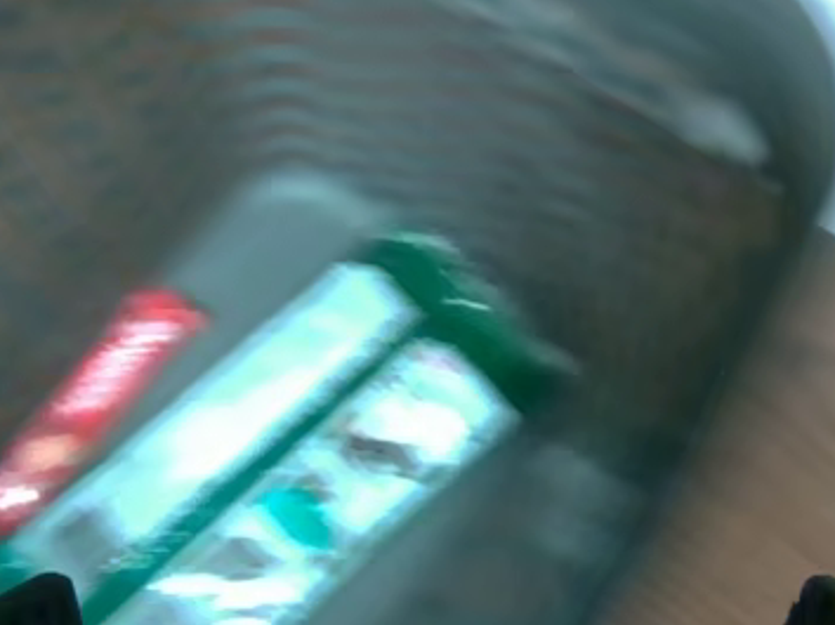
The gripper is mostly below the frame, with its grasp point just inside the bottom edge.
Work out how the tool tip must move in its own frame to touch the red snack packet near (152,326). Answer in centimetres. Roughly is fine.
Left by 16cm, down by 11cm, forward by 34cm

